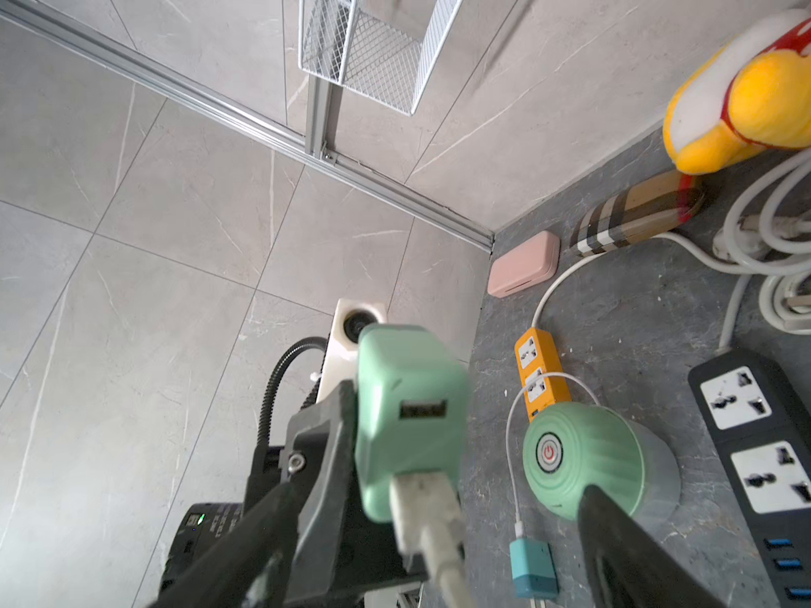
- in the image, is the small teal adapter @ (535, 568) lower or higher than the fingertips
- In the image, the small teal adapter @ (535, 568) appears lower than the fingertips.
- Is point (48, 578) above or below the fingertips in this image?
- In the image, point (48, 578) is below the fingertips.
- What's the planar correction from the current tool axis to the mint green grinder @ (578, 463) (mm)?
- Go 98 millimetres right and 118 millimetres down.
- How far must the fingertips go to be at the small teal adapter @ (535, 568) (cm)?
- Roughly 34.6 centimetres.
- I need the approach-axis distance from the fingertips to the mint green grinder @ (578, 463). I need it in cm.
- Estimated 11.1 centimetres.
